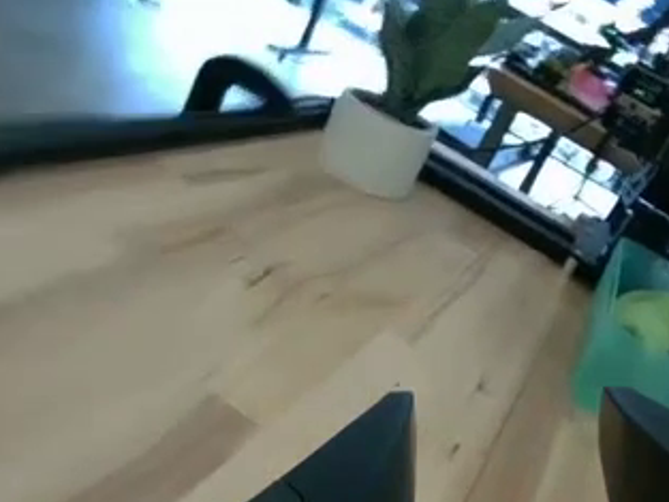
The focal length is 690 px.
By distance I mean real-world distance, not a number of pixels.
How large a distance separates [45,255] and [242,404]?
0.131 metres

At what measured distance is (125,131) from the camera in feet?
1.706

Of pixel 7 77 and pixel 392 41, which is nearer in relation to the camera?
pixel 392 41

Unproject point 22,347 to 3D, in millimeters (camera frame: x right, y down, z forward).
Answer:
(-129, 41, 311)

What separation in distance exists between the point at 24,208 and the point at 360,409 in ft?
0.699

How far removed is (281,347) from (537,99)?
5.089ft

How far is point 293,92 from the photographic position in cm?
73.1

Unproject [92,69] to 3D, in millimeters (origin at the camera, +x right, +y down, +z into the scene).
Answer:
(-907, -690, 2869)

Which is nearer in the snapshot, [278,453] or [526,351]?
[278,453]

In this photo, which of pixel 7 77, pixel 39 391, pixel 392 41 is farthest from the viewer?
pixel 7 77

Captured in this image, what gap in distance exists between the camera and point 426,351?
0.445 metres

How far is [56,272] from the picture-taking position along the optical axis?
0.367m

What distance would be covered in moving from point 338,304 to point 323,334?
0.042 meters

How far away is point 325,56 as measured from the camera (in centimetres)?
422.3

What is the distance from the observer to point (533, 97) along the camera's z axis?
5.795ft

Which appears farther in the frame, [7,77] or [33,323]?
[7,77]

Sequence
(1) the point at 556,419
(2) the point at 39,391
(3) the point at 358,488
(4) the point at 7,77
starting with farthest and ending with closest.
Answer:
(4) the point at 7,77, (1) the point at 556,419, (2) the point at 39,391, (3) the point at 358,488

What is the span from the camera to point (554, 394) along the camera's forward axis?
465 millimetres

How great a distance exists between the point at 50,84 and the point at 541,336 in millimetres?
2432

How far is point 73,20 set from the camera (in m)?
3.284

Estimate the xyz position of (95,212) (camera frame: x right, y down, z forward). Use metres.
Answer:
(-0.137, -0.021, 0.432)

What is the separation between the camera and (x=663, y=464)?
0.074 metres

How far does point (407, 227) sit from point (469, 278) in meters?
0.080
